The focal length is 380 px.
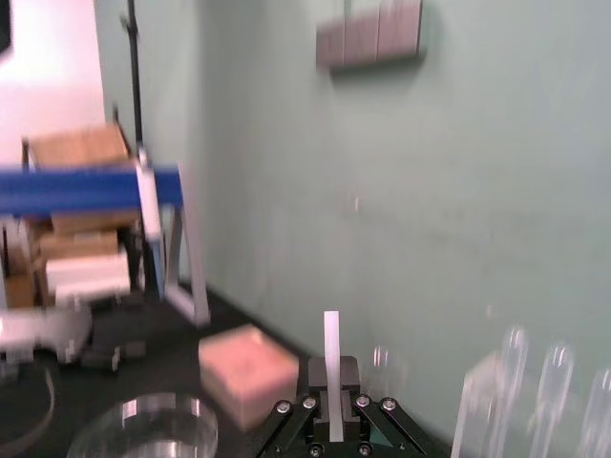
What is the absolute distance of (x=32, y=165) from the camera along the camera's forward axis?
1.618 meters

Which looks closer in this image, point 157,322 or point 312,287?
point 157,322

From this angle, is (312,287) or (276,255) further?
(276,255)

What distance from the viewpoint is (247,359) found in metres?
0.479

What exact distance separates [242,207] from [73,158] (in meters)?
0.868

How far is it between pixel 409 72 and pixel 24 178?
2.124 feet

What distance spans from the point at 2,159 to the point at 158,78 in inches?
47.87

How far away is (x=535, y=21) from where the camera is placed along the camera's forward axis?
535mm

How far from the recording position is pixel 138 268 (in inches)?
67.16

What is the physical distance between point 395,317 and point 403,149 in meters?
0.351

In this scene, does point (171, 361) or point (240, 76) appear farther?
point (240, 76)

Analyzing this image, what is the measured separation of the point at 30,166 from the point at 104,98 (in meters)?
0.871

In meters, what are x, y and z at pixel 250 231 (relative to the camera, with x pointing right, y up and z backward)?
(-0.187, 0.012, -1.202)

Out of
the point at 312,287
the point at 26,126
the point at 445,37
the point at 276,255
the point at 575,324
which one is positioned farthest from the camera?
the point at 26,126

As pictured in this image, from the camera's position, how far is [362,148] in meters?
0.808

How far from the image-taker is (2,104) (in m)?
2.037

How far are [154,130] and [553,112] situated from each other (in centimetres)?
162.4

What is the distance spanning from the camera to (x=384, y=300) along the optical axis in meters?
0.821

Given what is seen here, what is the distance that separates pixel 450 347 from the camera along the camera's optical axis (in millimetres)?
712

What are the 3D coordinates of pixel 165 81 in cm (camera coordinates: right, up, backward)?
(-59.2, 63.3, -153.9)

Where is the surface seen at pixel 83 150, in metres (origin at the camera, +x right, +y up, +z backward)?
(-0.958, 0.360, -1.582)

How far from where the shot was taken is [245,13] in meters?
1.056

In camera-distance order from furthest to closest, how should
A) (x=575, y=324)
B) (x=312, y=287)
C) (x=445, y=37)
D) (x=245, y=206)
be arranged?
(x=245, y=206)
(x=312, y=287)
(x=445, y=37)
(x=575, y=324)
